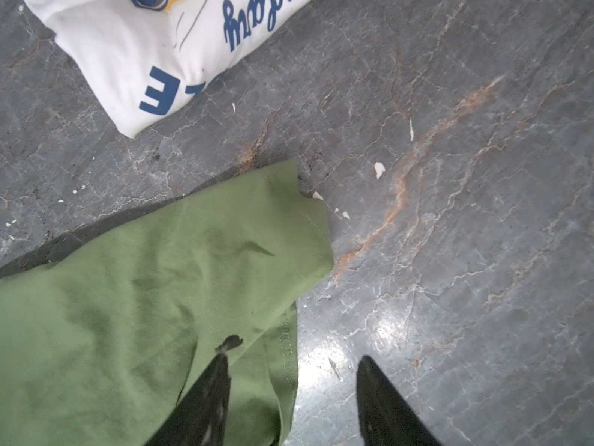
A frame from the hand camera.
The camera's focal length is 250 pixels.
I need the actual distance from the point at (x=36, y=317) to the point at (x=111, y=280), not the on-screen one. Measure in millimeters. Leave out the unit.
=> 54
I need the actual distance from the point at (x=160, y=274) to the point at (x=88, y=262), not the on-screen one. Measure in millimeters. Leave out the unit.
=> 47
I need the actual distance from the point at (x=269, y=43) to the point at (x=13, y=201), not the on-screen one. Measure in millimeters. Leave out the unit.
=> 227
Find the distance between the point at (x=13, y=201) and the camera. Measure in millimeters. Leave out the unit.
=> 194
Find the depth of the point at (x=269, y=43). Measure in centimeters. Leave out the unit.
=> 18.0
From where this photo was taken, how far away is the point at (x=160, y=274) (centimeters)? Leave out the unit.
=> 17.8
